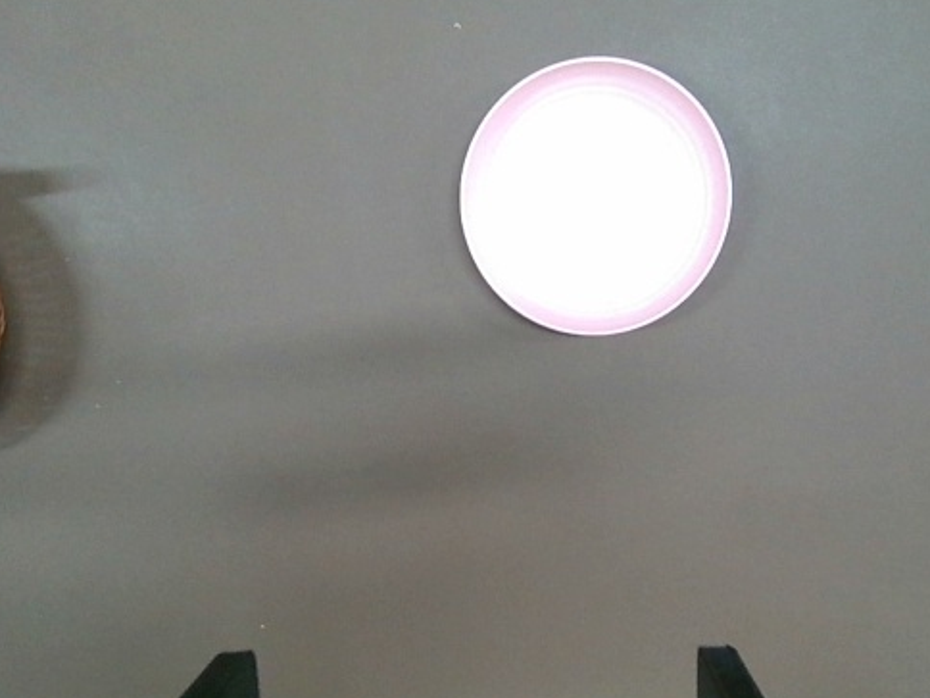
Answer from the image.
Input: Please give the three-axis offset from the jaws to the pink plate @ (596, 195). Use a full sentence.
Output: The move that takes the tool tip to the pink plate @ (596, 195), in its own frame, is 6.6cm to the right, 15.7cm up and 40.4cm forward.
